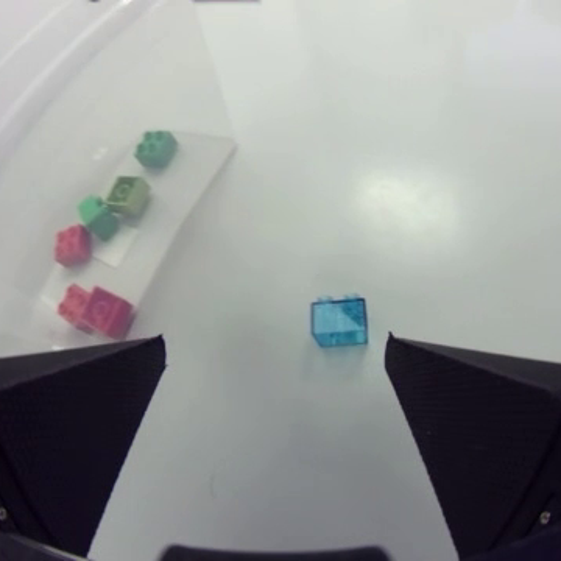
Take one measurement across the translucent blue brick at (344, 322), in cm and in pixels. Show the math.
Actual size ≈ 3.1 cm
Edge pixels: (310, 322), (366, 322)
Size in the image = 366 - 310 = 56 px
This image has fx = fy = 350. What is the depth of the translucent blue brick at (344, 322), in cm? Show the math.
Depth = focal length * actual size / size in the image = 350 * 3.1 / 56 = 19.4 cm
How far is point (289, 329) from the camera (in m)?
0.229
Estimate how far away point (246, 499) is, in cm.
18.3
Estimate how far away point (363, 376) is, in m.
0.203
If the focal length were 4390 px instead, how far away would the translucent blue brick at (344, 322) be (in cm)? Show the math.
Depth = focal length * actual size / size in the image = 4390 * 3.1 / 56 = 243.0 cm
